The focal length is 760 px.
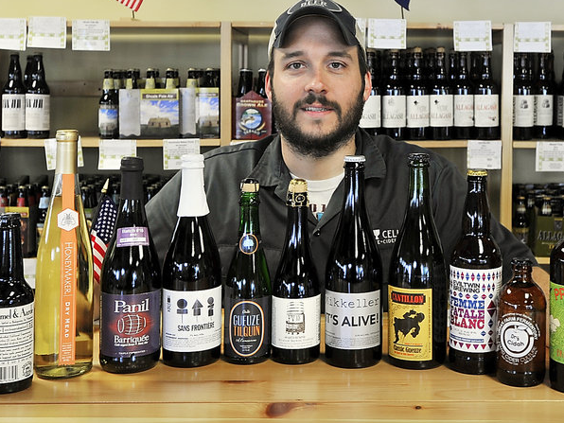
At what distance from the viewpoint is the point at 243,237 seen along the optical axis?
3.64ft

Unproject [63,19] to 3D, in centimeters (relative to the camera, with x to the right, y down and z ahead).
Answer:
(-80, -70, 284)

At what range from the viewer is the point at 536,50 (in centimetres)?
275

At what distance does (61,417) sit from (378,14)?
256 cm

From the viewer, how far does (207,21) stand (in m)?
2.89

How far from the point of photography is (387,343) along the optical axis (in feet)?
3.83

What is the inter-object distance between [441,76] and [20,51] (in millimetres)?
1743

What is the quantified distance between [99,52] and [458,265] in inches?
100.0

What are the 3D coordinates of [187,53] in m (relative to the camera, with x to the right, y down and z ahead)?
(-0.39, -0.66, 3.22)

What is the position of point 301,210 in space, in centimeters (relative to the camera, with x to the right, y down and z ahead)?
(3, 0, 112)

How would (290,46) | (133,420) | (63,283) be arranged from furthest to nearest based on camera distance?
(290,46), (63,283), (133,420)

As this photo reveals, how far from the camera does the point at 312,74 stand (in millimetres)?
1746

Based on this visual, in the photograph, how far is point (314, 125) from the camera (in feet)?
5.74

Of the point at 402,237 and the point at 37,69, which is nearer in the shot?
the point at 402,237

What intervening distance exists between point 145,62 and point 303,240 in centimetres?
230

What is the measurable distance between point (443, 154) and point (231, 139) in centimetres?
95

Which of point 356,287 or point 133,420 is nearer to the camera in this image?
point 133,420

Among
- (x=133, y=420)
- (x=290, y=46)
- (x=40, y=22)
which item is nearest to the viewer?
(x=133, y=420)

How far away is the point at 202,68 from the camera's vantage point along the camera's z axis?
316 cm

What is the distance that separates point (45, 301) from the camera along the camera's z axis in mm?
1050

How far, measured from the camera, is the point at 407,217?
1108 millimetres

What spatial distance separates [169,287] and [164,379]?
125 mm

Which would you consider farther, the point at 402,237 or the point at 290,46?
the point at 290,46
